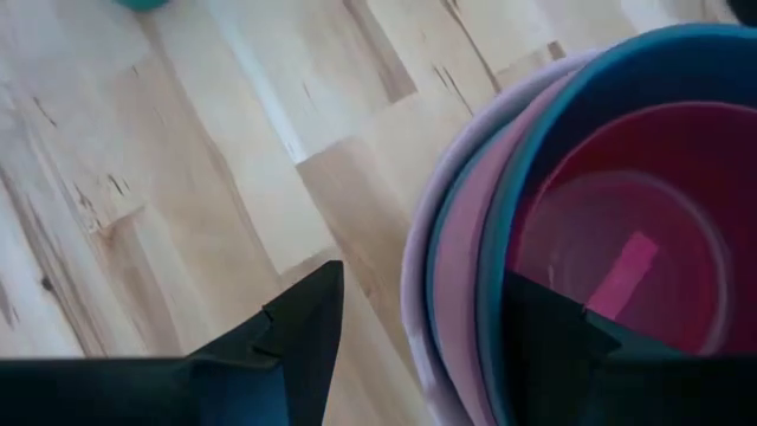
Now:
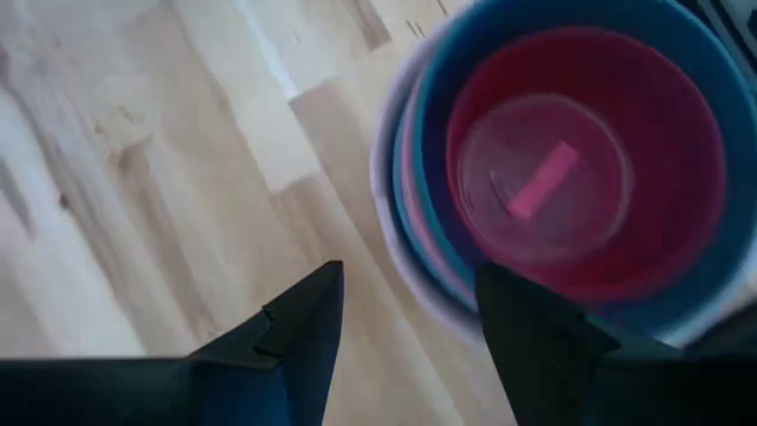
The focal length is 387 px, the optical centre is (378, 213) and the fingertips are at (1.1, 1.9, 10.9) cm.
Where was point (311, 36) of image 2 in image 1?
[323, 89]
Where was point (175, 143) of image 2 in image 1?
[168, 214]
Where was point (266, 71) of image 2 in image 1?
[270, 130]
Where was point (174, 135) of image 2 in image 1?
[167, 205]
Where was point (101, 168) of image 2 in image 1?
[85, 243]
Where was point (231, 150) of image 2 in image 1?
[230, 222]
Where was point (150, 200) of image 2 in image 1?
[141, 279]
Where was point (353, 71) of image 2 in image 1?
[370, 128]
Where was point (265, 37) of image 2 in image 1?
[269, 89]
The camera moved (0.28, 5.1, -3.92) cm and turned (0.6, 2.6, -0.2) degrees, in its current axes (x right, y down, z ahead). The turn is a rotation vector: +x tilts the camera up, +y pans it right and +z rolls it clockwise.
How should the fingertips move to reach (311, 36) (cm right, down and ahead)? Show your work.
Same point in image 1: (323, 89)
Lens distortion: small
Corrected for the turn = (323, 89) rotated by (-0.6, -2.6, 0.2) degrees = (306, 92)
Shift in y = 92 - 36 = 56 px
Pixels from centre = 92 - 213 = -121 px
Depth = (focal length * move down - pixels from centre * move ahead) / shift = (387 * 5.1 - (-121) * (-3.92)) / 56 = (1973.7 - 474.32) / 56 = 1499.38 / 56 = 26.8 cm
Right of the camera ~ -4.7 cm
Down from the camera ~ -12.4 cm
Offset = (right, down, depth) - fingertips = (-4.7, -12.4, 26.8) - (1.1, 1.9, 10.9) = (-5.8, -14.3, 15.9) cm
Is that point where the fingertips would close? no
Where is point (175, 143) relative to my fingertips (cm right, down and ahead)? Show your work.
Same point in image 1: (168, 214)
Lens distortion: small
Corrected for the turn = (168, 214) rotated by (-0.6, -2.6, 0.2) degrees = (145, 217)
Shift in y = 217 - 143 = 74 px
Pixels from centre = 217 - 213 = 4 px
Depth = (focal length * move down - pixels from centre * move ahead) / shift = (387 * 5.1 - 4 * (-3.92)) / 74 = (1973.7 - (-15.68)) / 74 = 1989.38 / 74 = 26.9 cm
Right of the camera = (x - centre x) * depth / focal length = (175 - 378) * 26.9 / 387 = -14.1 cm
Down from the camera = (y - centre y) * depth / focal length = (143 - 213) * 26.9 / 387 = -4.9 cm
Offset = (right, down, depth) - fingertips = (-14.1, -4.9, 26.9) - (1.1, 1.9, 10.9) = (-15.2, -6.8, 16.0) cm
Is that point where the fingertips would close? no
